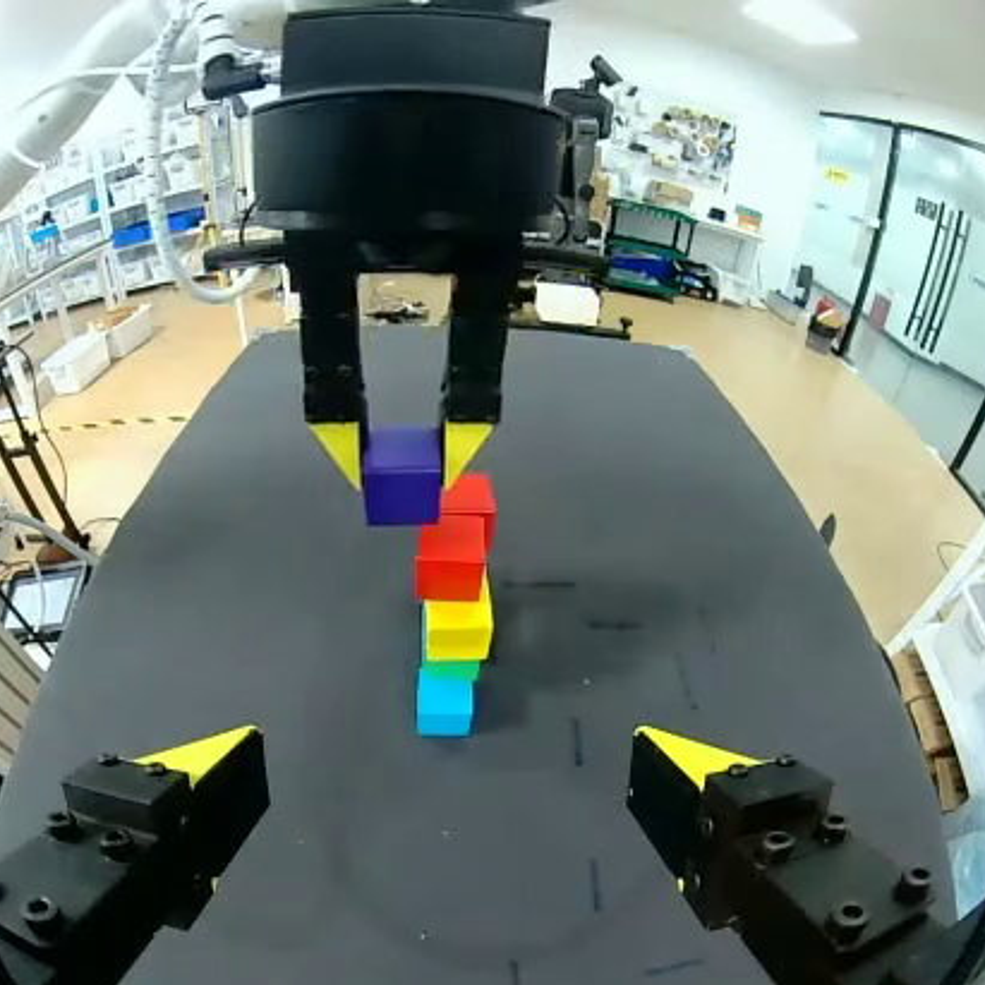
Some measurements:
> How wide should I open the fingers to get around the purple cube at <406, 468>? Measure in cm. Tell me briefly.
Close to 3.0 cm.
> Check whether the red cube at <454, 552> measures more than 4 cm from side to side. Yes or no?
no
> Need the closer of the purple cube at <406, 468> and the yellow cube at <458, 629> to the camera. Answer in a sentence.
It's the purple cube.
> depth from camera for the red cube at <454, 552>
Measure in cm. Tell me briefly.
Roughly 22.6 cm.
